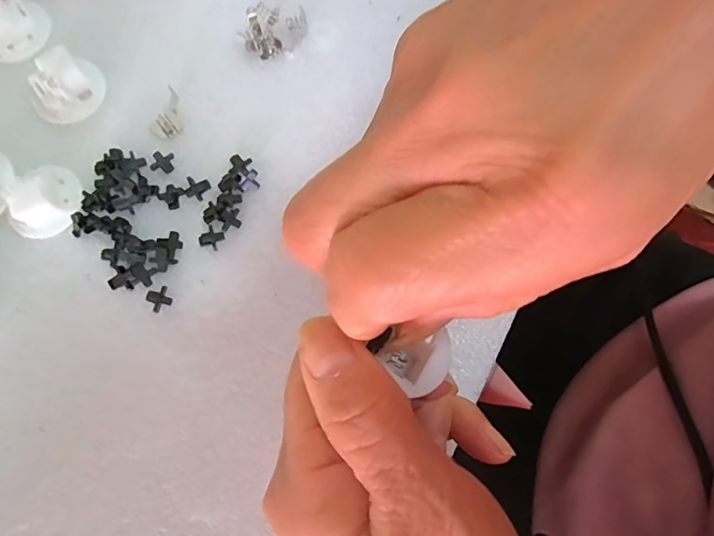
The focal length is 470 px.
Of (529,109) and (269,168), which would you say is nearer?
(529,109)

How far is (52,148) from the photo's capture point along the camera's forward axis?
21.0cm

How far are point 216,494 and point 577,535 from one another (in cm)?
20.2

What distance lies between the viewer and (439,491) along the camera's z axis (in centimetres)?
11.1

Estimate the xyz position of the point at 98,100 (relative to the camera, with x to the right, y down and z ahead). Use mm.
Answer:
(-118, -76, 216)

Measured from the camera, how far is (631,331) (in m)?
0.303

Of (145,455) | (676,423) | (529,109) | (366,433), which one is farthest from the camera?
(676,423)

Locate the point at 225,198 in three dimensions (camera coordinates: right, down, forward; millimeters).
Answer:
(-56, -29, 200)

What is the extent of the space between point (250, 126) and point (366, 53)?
6.3 cm

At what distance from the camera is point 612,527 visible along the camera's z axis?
252 mm

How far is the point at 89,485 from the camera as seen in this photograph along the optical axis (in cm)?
18.2

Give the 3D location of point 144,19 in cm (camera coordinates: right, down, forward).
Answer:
(-10.1, -11.7, 22.4)

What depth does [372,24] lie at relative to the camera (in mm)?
222

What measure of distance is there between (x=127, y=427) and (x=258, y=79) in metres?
0.158

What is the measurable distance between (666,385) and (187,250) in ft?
0.875

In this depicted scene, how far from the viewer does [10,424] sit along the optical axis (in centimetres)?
18.8

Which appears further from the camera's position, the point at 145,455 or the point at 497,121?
the point at 145,455

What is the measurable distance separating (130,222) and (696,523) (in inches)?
11.74

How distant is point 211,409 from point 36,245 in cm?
10.2

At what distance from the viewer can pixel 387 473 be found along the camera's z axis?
0.110 m

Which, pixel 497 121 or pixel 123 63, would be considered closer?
pixel 497 121

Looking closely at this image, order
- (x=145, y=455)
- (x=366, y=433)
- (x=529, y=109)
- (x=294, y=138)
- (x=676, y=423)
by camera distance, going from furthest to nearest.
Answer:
(x=676, y=423)
(x=294, y=138)
(x=145, y=455)
(x=366, y=433)
(x=529, y=109)

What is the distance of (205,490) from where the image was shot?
181 millimetres
